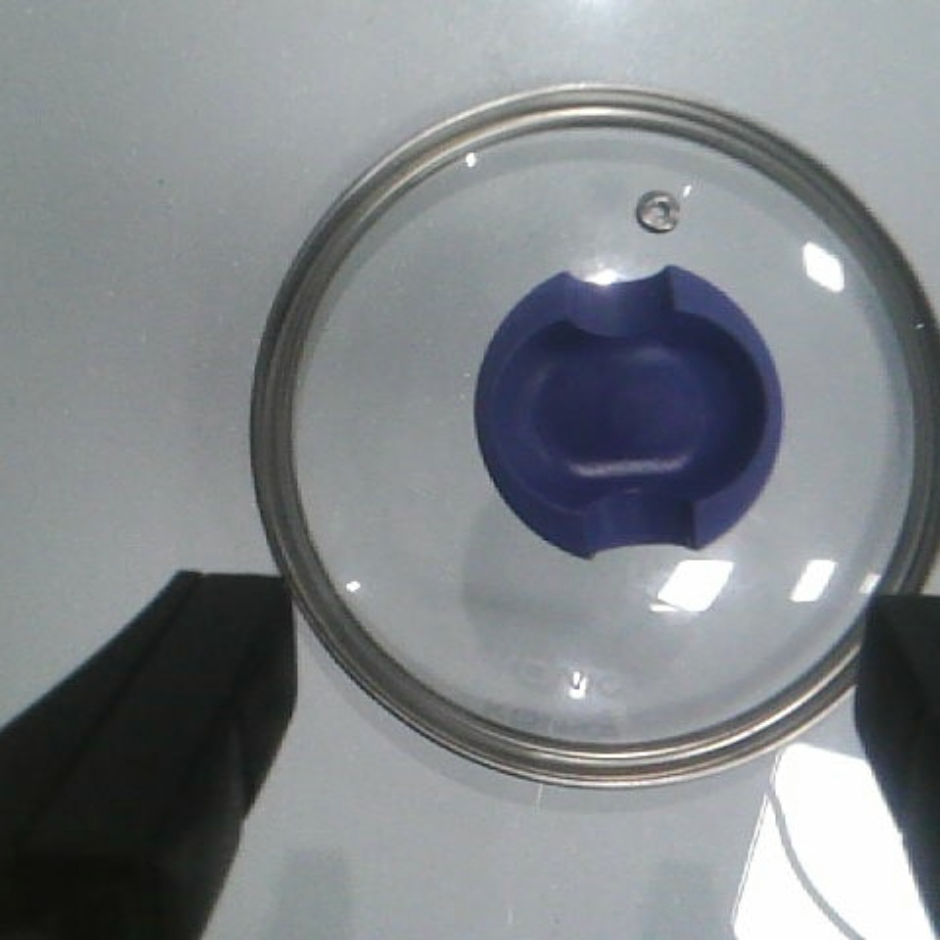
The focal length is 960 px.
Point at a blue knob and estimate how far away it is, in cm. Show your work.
Position in the image: (629, 416)
Edges: (476, 424), (780, 398)
Span in the image = sqrt((780 - 476)^2 + (424 - 398)^2) = 305 px
Real span ≈ 6.3 cm
Depth = focal length * real span / span in the image = 960 * 6.3 / 305 = 19.8 cm
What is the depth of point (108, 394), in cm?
24.2
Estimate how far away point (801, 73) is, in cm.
26.3
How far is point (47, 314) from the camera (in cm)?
24.3
